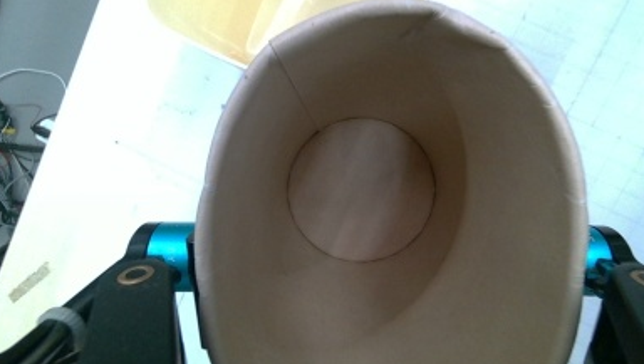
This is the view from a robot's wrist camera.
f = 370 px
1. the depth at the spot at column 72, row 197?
39.5 cm.
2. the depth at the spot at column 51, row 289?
40.3 cm.
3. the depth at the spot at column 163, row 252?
8.2 cm.
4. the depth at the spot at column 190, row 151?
36.9 cm.
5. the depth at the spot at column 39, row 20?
113.8 cm.
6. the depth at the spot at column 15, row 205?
114.9 cm.
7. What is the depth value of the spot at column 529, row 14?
31.3 cm.
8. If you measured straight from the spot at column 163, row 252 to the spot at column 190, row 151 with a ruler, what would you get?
30.6 cm.
